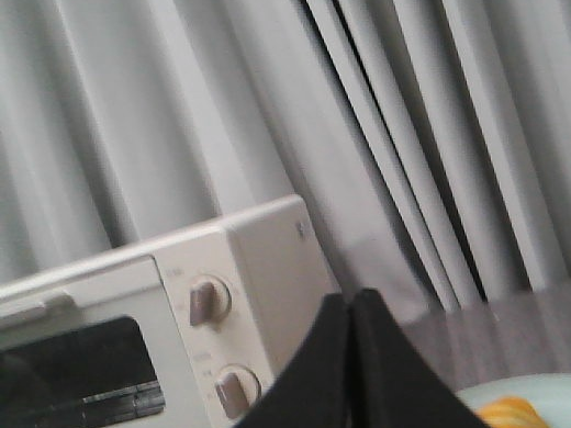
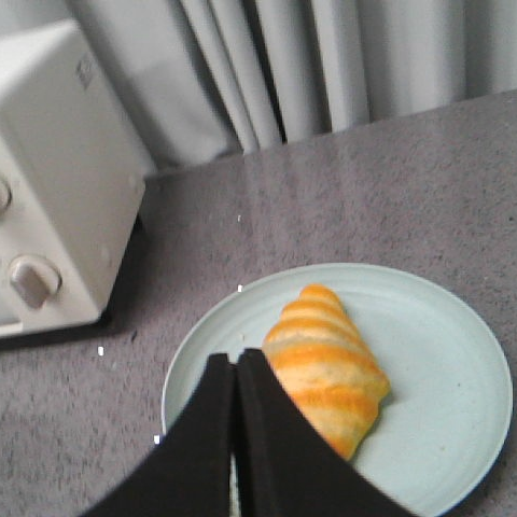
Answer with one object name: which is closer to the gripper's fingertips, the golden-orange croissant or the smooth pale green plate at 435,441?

The golden-orange croissant

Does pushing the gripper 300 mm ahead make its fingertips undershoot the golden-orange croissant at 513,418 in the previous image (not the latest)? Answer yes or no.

No

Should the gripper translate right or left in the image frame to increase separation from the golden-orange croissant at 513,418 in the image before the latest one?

Left

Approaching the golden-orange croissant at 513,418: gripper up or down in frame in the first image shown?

Down

